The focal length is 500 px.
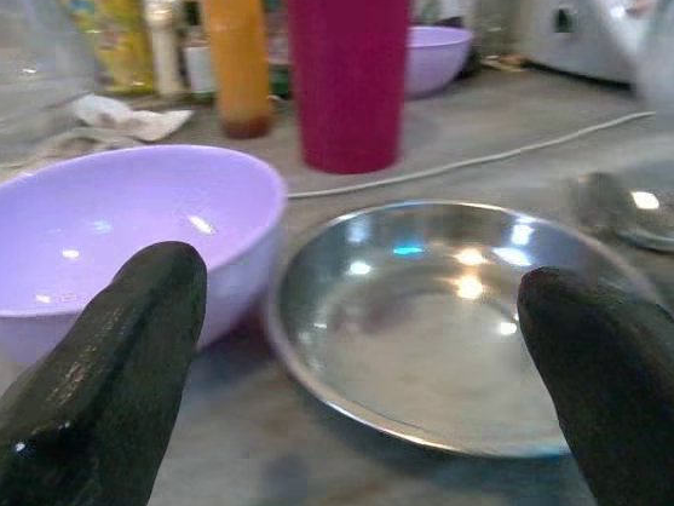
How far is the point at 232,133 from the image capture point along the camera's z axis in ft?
1.522

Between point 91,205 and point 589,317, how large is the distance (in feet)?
0.809

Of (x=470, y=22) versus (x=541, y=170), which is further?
(x=470, y=22)

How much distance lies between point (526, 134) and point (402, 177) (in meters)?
0.154

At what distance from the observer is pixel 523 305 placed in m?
0.101

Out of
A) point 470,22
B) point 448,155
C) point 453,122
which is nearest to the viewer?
point 448,155

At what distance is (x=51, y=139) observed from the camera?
40.3 centimetres

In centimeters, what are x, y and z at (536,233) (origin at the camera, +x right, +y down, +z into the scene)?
(10.0, -1.0, 24.7)

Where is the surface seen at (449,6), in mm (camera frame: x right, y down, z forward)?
(150, -327, 647)

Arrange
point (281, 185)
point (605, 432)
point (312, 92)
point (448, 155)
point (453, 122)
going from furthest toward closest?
point (453, 122) → point (448, 155) → point (312, 92) → point (281, 185) → point (605, 432)

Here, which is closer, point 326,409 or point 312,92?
point 326,409

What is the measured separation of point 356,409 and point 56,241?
17.5 cm

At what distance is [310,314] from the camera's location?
0.732 feet

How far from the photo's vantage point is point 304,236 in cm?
24.6

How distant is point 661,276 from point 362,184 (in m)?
0.200

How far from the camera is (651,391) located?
0.211 ft

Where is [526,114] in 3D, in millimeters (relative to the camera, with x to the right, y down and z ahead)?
(194, -142, 502)

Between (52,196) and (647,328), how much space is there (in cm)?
26.0

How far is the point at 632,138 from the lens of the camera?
0.440 meters

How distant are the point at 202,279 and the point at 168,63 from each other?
1.757ft

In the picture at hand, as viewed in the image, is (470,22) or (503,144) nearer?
(503,144)

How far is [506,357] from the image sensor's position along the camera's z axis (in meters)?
0.214

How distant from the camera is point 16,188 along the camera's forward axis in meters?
0.234
